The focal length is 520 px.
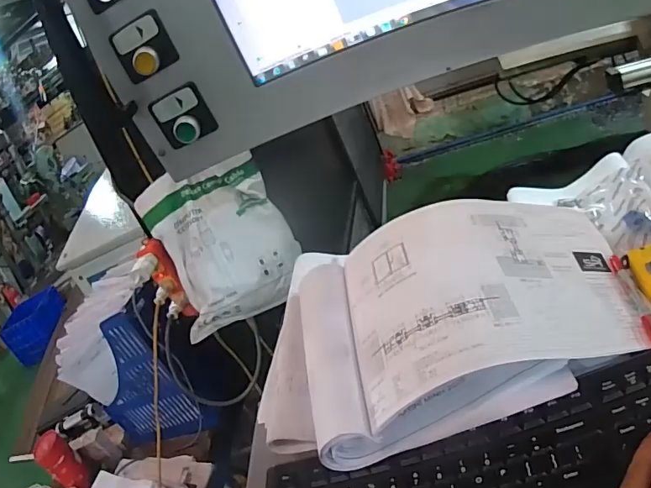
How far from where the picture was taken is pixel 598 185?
0.56 m

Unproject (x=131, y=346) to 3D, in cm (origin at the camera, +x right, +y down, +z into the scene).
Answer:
(-40.3, 19.7, 98.1)

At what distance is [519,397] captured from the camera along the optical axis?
0.37 metres

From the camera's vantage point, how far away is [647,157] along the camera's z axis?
1.727 ft

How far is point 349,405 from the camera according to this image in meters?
0.38

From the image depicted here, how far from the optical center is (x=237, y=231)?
2.634 feet

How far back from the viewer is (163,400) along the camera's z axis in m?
1.04

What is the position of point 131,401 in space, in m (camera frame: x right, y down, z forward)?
(-0.460, 0.339, 1.080)

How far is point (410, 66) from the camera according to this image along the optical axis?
47.8cm

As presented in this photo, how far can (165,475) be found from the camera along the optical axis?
2.980ft

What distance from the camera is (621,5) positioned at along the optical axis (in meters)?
0.41
